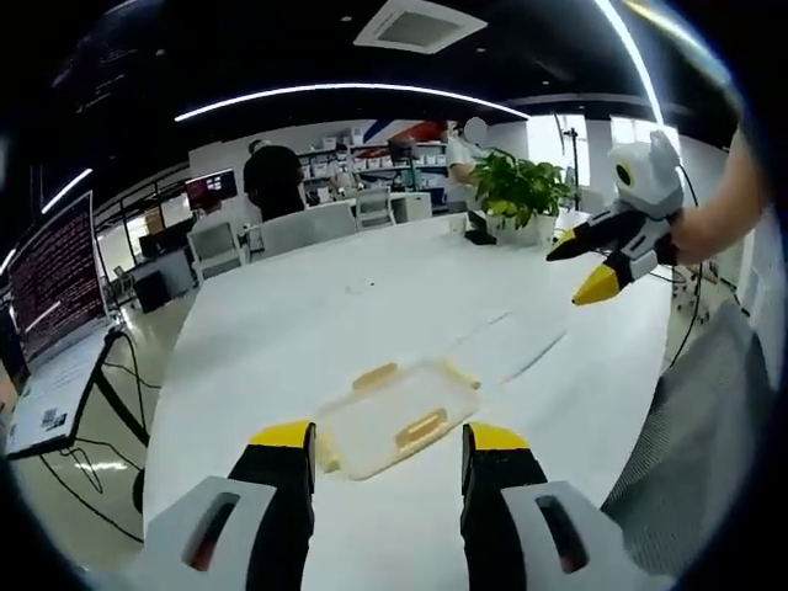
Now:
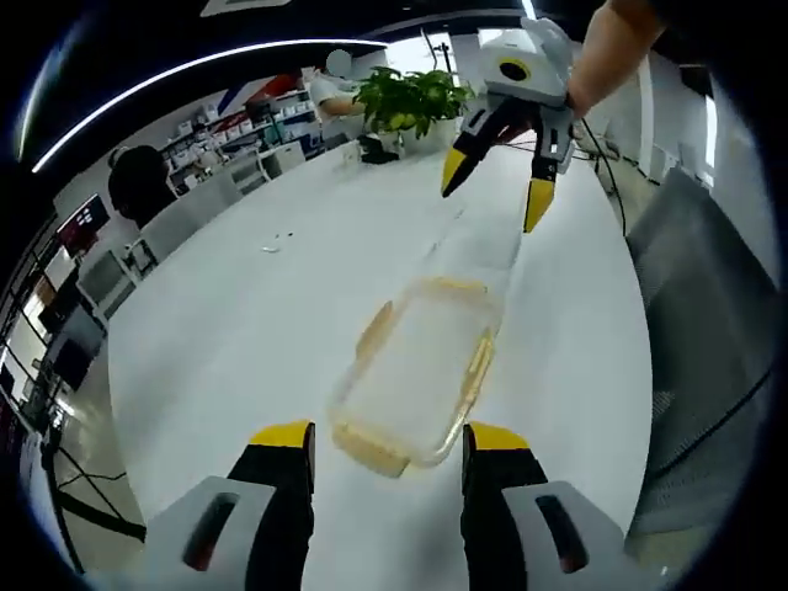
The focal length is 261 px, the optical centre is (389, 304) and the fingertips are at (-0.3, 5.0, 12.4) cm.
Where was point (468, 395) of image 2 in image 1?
[403, 449]
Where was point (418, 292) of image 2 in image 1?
[431, 366]
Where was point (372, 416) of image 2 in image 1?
[336, 431]
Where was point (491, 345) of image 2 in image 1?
[446, 423]
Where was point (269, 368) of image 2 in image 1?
[300, 372]
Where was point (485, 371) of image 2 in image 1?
[433, 440]
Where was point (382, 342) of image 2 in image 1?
[377, 389]
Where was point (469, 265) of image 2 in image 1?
[480, 361]
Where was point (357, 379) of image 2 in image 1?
[344, 405]
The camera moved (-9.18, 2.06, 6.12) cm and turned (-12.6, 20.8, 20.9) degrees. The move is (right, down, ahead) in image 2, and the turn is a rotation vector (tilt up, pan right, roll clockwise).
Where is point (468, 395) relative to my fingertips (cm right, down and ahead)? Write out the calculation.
Match in image 1: (403, 449)
Lens distortion: large, but it has little effect on this depth
Corrected for the turn = (403, 449) rotated by (12.6, -20.8, -20.9) degrees = (349, 387)
Disparity in x = 349 − 468 = -119 px
Pixels from centre = 349 − 389 = -40 px
Depth = (focal length × move right − pixels from centre × move ahead) / disparity = (261 × (-9.18) − (-40) × 6.12) / (-119) = (-2395.98 − (-244.8)) / (-119) = -2151.18 / (-119) = 18.1 cm
Right of the camera ≈ 5.9 cm
Down from the camera ≈ 6.9 cm
Offset = (right, down, depth) − fingertips = (5.9, 6.9, 18.1) − (-0.3, 5.0, 12.4) = (6.2, 1.9, 5.7) cm
Would closing now pinch that exact spot? no
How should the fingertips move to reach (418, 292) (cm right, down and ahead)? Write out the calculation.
Match in image 1: (431, 366)
Lens distortion: small
Corrected for the turn = (431, 366) rotated by (12.6, -20.8, -20.9) degrees = (346, 307)
Disparity in x = 346 − 418 = -72 px
Pixels from centre = 346 − 389 = -43 px
Depth = (focal length × move right − pixels from centre × move ahead) / disparity = (261 × (-9.18) − (-43) × 6.12) / (-72) = (-2395.98 − (-263.16)) / (-72) = -2132.82 / (-72) = 29.6 cm
Right of the camera = (x − centre x) × depth / focal length = (418 − 389) × 29.6 / 261 = 3.3 cm
Down from the camera = (y − centre y) × depth / focal length = (292 − 304) × 29.6 / 261 = -1.4 cm
Offset = (right, down, depth) − fingertips = (3.3, -1.4, 29.6) − (-0.3, 5.0, 12.4) = (3.6, -6.4, 17.2) cm
Would closing now pinch that exact spot? no
